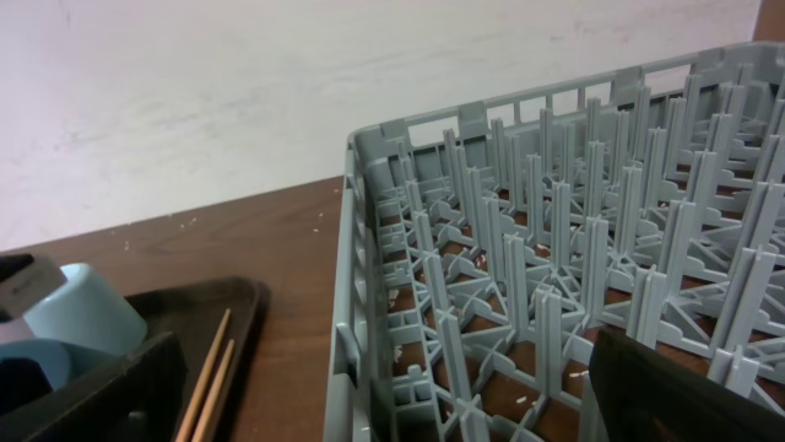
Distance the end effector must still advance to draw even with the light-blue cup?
19.2 cm
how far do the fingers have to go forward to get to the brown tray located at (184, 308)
25.7 cm
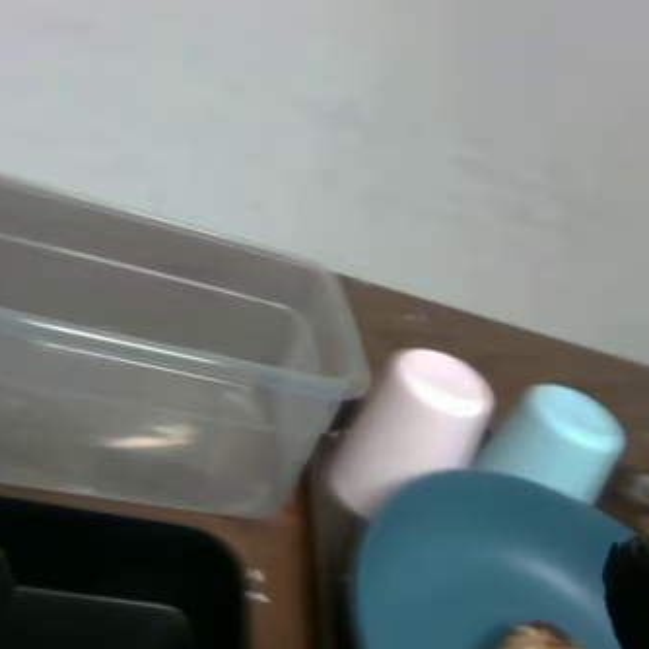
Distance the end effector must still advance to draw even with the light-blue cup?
21.7 cm
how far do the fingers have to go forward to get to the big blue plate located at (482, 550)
19.0 cm
